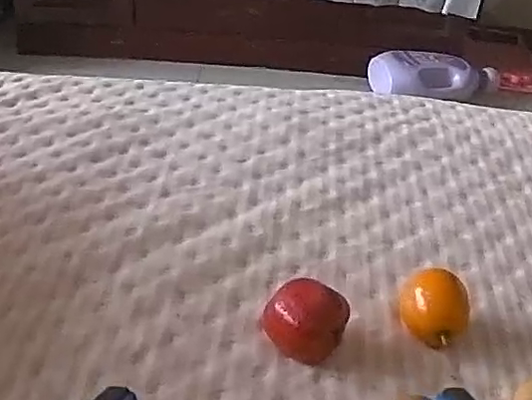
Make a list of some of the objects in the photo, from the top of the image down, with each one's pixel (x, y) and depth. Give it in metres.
1. purple plastic bottle: [414, 73]; 1.699 m
2. orange fruit: [433, 304]; 0.319 m
3. red apple: [306, 319]; 0.302 m

